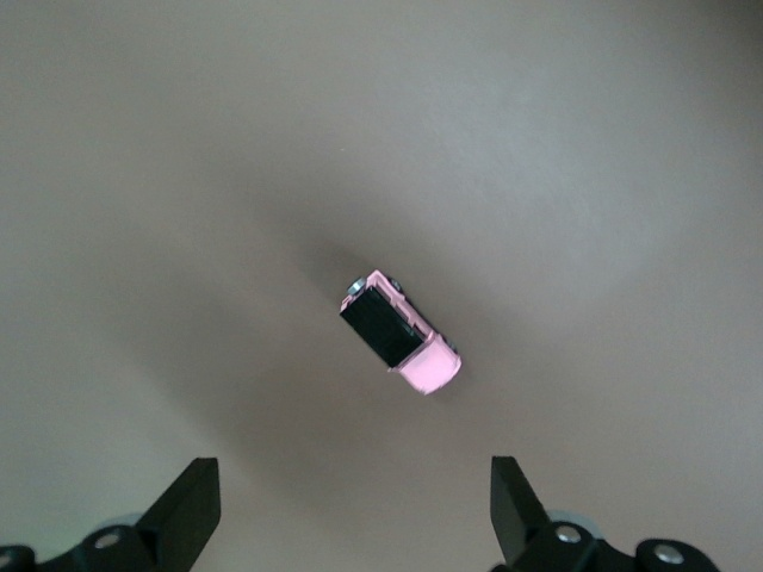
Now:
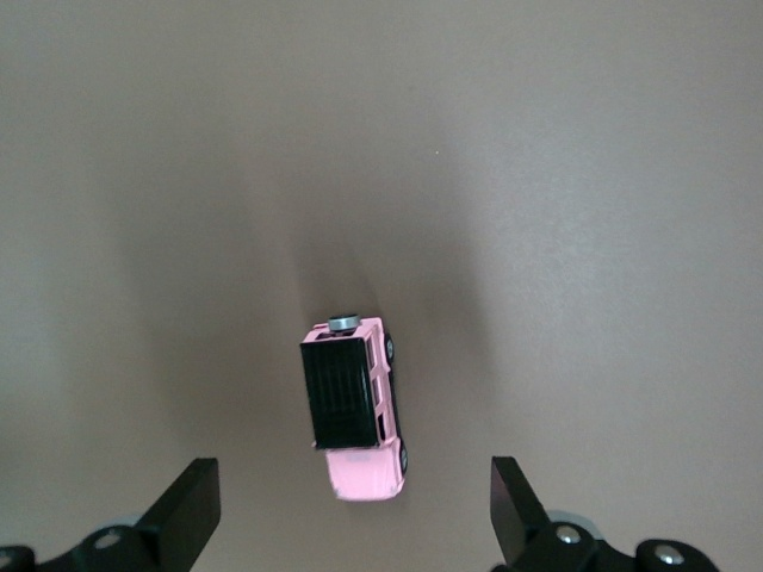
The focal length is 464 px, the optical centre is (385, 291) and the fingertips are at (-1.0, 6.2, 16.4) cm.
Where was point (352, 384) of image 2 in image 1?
[384, 316]
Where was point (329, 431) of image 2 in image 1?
[391, 354]
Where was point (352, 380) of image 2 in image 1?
[382, 314]
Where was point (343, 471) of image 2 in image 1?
[418, 375]
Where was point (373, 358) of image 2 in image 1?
[387, 293]
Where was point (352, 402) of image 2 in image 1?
[391, 326]
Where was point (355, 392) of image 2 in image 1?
[390, 319]
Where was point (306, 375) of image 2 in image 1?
[357, 331]
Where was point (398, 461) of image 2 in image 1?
[446, 346]
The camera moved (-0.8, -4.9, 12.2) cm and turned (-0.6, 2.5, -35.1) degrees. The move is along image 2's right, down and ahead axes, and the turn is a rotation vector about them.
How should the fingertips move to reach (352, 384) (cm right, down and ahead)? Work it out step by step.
Same point in image 1: (384, 316)
Lens distortion: small
Corrected for the turn = (384, 316) rotated by (0.6, -2.5, 35.1) degrees = (352, 300)
Shift in y = 300 - 384 = -84 px
Pixels from centre = 300 - 291 = 9 px
Depth = (focal length * move down - pixels from centre * move ahead) / shift = (464 * (-4.9) - 9 * 12.2) / (-84) = (-2273.6 - 109.8) / (-84) = -2383.4 / (-84) = 28.4 cm
Right of the camera = (x - centre x) * depth / focal length = (352 - 385) * 28.4 / 464 = -2.0 cm
Down from the camera = (y - centre y) * depth / focal length = (384 - 291) * 28.4 / 464 = 5.7 cm
From the fingertips = (right, down, depth) - fingertips = (-2.0, 5.7, 28.4) - (-1.0, 6.2, 16.4) = (-1.0, -0.5, 12.0) cm
If I closed now, would that point be between the fingertips? no
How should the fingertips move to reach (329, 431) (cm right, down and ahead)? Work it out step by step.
Same point in image 1: (391, 354)
Lens distortion: small
Corrected for the turn = (391, 354) rotated by (0.6, -2.5, 35.1) degrees = (336, 335)
Shift in y = 335 - 431 = -96 px
Pixels from centre = 335 - 291 = 44 px
Depth = (focal length * move down - pixels from centre * move ahead) / shift = (464 * (-4.9) - 44 * 12.2) / (-96) = (-2273.6 - 536.8) / (-96) = -2810.4 / (-96) = 29.3 cm
Right of the camera = (x - centre x) * depth / focal length = (329 - 385) * 29.3 / 464 = -3.5 cm
Down from the camera = (y - centre y) * depth / focal length = (431 - 291) * 29.3 / 464 = 8.8 cm
From the fingertips = (right, down, depth) - fingertips = (-3.5, 8.8, 29.3) - (-1.0, 6.2, 16.4) = (-2.5, 2.6, 12.9) cm
If I closed now, would that point be between the fingertips? no
